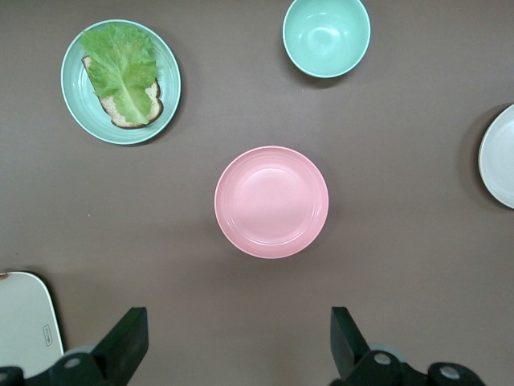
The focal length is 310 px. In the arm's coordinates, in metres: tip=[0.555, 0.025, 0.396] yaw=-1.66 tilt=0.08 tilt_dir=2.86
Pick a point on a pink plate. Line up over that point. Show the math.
Pink plate: pixel (272, 202)
Where the gripper would land: (257, 193)
Offset right in the picture ≈ 0.028 m
Offset up in the picture ≈ -0.017 m
Picture right, in the arm's axes = (cos(yaw), sin(yaw)) = (cos(-1.66), sin(-1.66)) = (-0.089, -0.996)
Picture up, in the arm's axes = (-sin(yaw), cos(yaw)) = (0.996, -0.089)
Move = offset right · picture right + offset up · picture up = 0.028 · (-0.089, -0.996) + (-0.017) · (0.996, -0.089) = (-0.019, -0.026) m
Target = tip + move = (0.555, 0.025) + (-0.019, -0.026) = (0.536, -0.001) m
Length of the move = √((-0.019)² + (-0.026)²) = 0.032 m
Lined up before the move (within 0.02 m)? 0.032 ≥ 0.02, so no
